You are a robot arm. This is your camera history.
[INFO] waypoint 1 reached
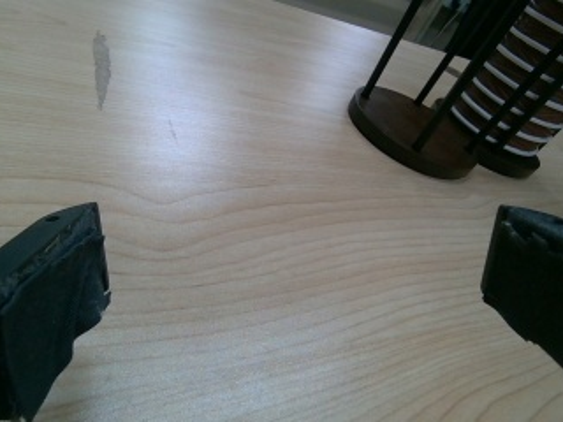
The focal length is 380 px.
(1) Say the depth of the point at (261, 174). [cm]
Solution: 20.2 centimetres.
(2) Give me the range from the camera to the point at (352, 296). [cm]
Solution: The depth is 16.5 centimetres.
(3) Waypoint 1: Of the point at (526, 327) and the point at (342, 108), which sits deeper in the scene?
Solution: That would be the point at (342, 108).
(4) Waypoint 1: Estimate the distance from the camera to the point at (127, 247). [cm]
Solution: The camera is 13.8 centimetres from the point at (127, 247).
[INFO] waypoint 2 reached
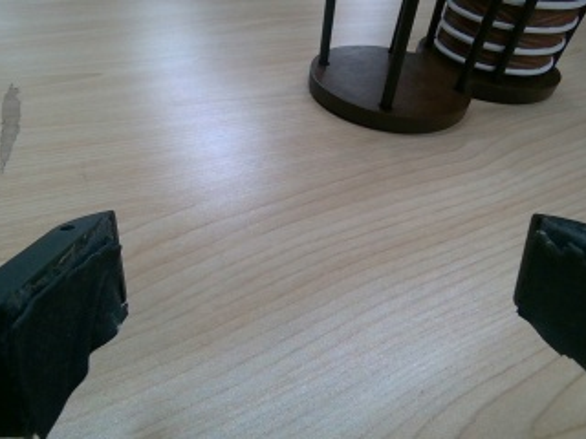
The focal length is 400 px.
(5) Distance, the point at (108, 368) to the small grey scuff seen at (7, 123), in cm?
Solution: I'd say 16.4 centimetres.
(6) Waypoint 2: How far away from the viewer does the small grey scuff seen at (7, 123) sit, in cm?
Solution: Roughly 20.9 centimetres.
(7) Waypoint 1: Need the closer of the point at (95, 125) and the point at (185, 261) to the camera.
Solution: The point at (185, 261) is nearer.
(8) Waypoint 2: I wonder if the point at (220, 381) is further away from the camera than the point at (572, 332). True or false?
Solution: true
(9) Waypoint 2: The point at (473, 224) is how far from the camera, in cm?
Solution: Depth: 18.7 centimetres.
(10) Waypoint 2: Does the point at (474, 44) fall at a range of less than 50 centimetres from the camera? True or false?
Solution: true
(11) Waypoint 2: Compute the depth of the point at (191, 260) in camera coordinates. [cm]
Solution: I'd say 15.5 centimetres.
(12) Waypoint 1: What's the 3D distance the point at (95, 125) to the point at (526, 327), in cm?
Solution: Roughly 18.2 centimetres.
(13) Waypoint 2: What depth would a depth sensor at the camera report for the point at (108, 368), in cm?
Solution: 12.1 centimetres or so.
